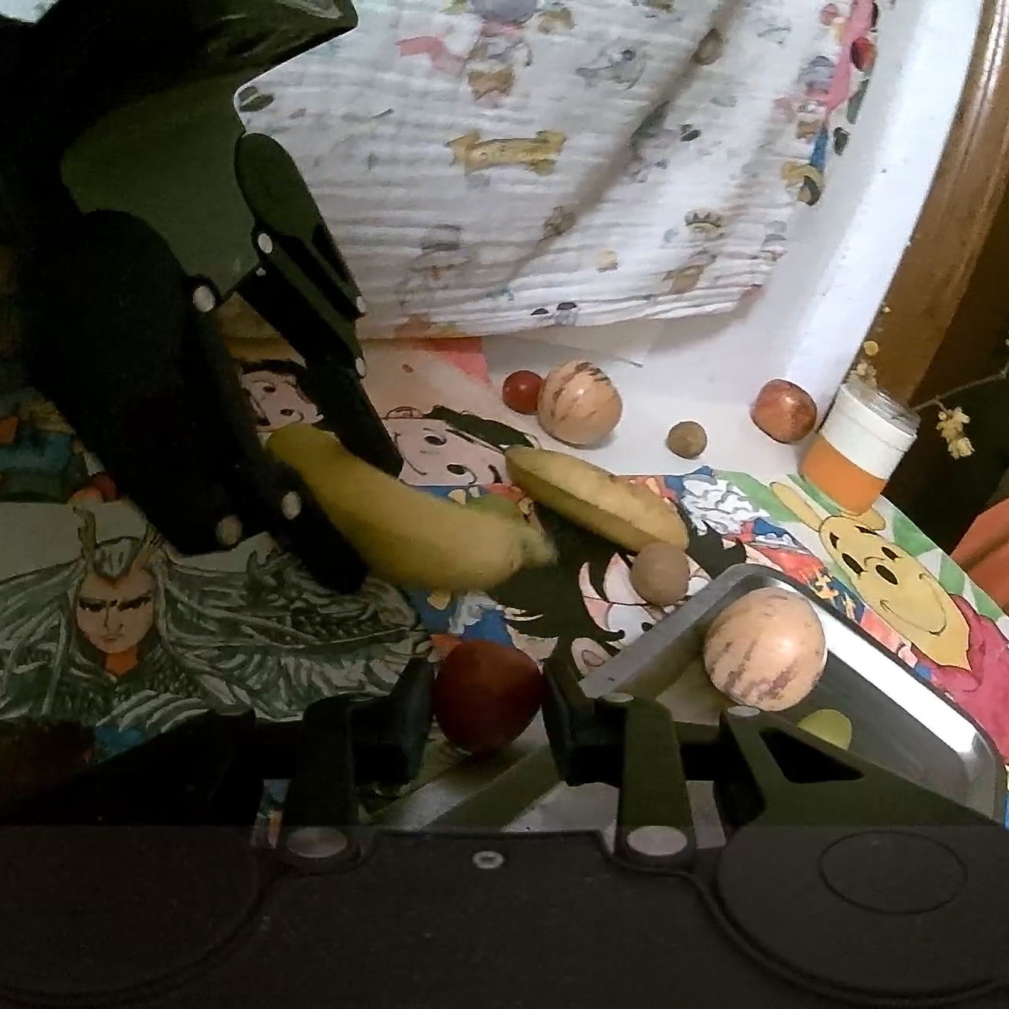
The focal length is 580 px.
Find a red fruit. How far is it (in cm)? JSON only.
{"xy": [484, 695], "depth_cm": 14.3}
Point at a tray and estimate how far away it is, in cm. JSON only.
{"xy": [667, 621], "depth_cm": 24.0}
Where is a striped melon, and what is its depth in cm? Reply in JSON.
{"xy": [765, 647], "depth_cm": 20.8}
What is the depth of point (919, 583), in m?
0.387
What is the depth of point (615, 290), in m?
0.386
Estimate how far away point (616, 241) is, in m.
0.367
